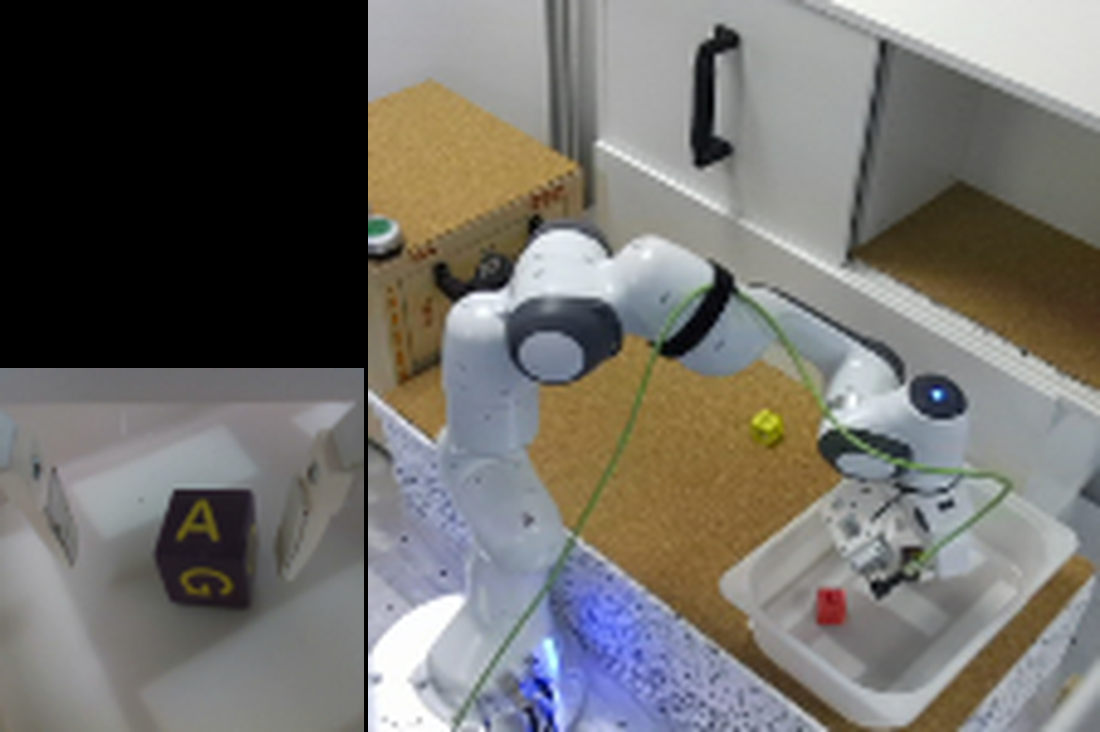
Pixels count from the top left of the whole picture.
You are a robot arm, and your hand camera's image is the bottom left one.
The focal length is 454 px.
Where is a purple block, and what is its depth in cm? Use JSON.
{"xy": [214, 551], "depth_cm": 14.0}
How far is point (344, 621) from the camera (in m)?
0.16
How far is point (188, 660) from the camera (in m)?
0.15
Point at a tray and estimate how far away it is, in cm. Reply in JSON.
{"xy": [88, 652], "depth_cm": 16.2}
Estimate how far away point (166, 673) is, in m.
0.15
